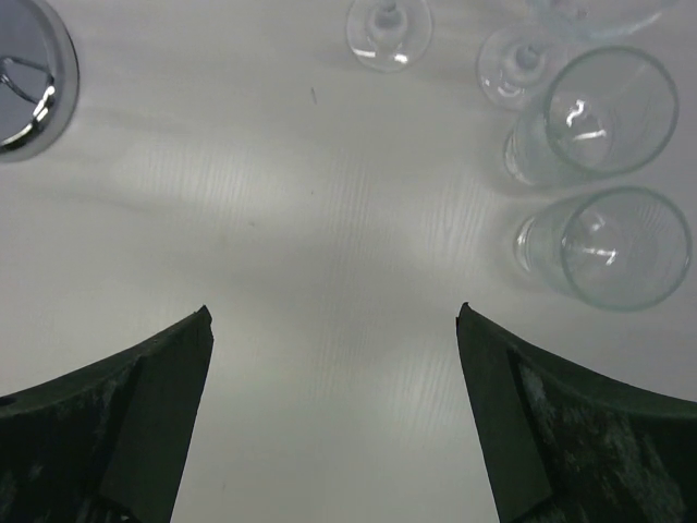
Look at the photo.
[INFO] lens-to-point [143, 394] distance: 9.9 cm
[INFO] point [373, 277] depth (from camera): 35.2 cm
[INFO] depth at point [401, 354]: 35.4 cm
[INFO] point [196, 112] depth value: 35.9 cm
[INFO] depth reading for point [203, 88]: 35.7 cm
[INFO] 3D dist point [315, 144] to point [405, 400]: 22.4 cm
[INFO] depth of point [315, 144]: 35.0 cm
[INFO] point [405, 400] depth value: 35.6 cm
